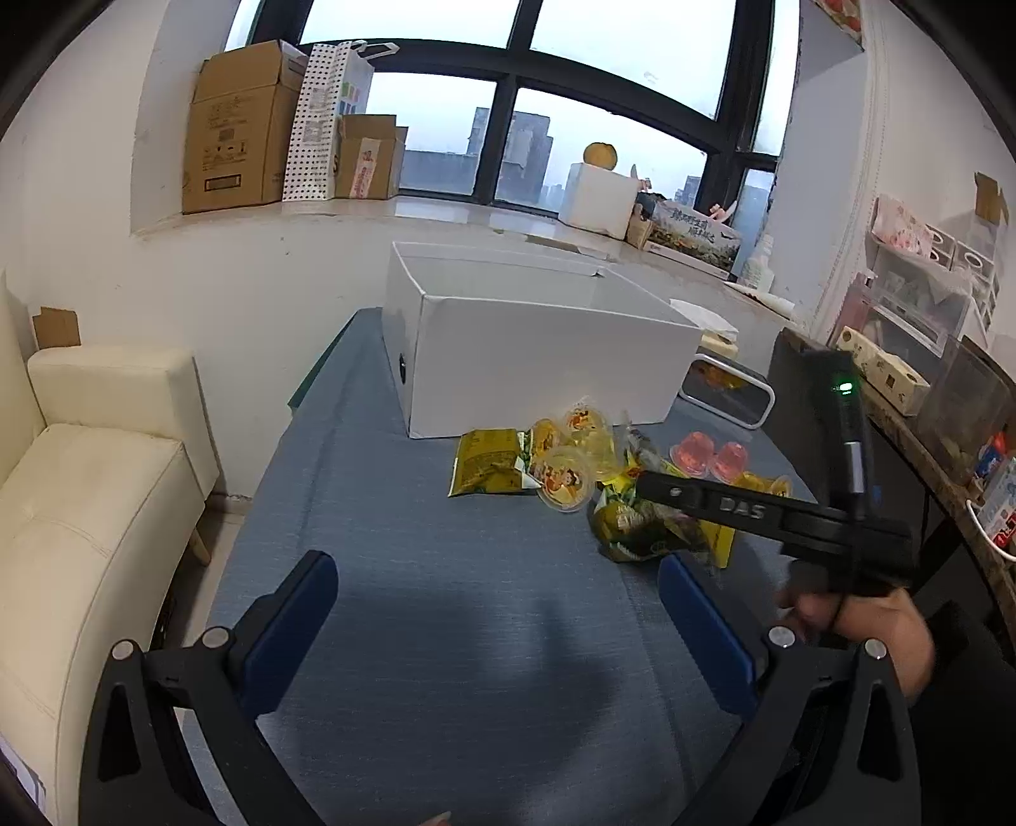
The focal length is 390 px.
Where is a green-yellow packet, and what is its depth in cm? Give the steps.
Position in the image: (489, 461)
Edge pixels: (455, 463), (528, 459)
Size in pixels = √((528 - 455)² + (463 - 459)²) = 73 px
Actual size ≈ 5.4 cm
Distance from the camera = focal length × actual size / size in pixels = 390 × 5.4 / 73 = 28.8 cm
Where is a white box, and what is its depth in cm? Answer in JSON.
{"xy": [547, 356], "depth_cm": 30.3}
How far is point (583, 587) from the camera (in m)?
0.229
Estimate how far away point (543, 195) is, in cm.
100.2
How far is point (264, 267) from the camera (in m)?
0.517
